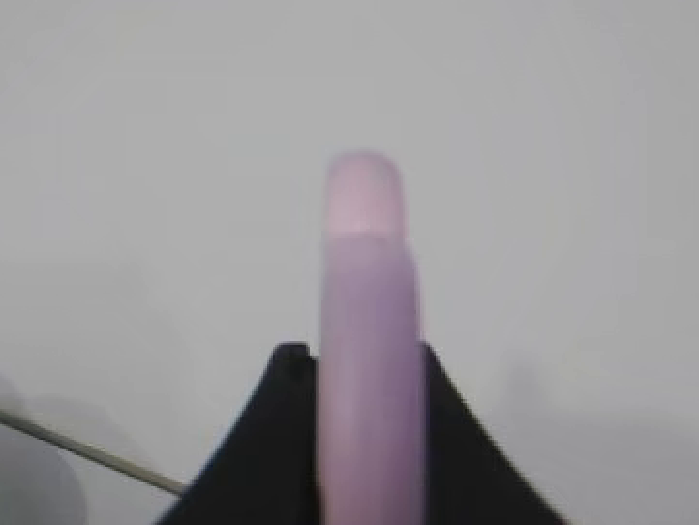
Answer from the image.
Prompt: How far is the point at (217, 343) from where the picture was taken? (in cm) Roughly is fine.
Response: 38

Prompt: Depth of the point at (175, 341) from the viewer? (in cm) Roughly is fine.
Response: 38

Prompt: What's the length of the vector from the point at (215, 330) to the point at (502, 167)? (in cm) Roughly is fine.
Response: 15

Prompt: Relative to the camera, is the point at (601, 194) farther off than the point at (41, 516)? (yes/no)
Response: yes

